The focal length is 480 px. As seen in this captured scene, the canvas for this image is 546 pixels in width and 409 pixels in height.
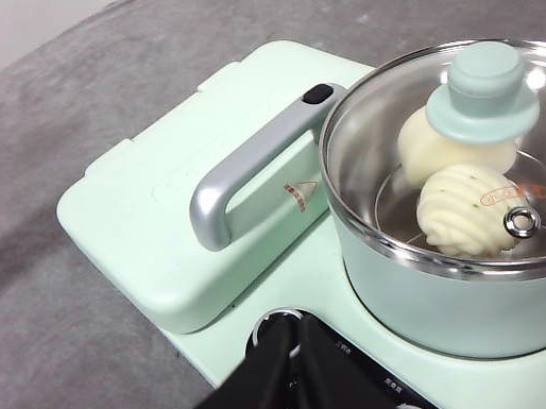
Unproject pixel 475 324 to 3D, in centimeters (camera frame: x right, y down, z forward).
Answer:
(9.6, 5.7, 22.2)

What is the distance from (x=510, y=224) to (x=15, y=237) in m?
0.454

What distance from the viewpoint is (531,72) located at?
0.260 m

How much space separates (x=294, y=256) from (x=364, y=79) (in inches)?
4.82

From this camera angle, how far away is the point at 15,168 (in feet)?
1.861

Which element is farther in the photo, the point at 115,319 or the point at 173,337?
the point at 115,319

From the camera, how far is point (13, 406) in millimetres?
363

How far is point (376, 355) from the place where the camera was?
10.40 inches

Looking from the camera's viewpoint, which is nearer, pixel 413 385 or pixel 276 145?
pixel 413 385

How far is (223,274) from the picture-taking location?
0.293 meters

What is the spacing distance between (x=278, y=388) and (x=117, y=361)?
1.017 ft

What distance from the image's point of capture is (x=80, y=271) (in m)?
0.438

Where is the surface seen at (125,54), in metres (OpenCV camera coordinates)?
(-0.206, -0.210, 0.691)

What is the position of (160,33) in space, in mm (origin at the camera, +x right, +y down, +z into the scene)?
(-161, -247, 710)

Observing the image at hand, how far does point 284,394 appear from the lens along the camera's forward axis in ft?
0.337

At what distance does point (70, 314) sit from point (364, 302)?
0.259 metres

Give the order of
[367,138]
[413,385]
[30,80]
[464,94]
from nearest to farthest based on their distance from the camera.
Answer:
[464,94] → [413,385] → [367,138] → [30,80]

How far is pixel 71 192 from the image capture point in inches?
14.61

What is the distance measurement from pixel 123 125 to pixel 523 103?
1.524 feet

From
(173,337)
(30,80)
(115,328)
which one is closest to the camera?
(173,337)

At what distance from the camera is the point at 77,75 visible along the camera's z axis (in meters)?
0.682
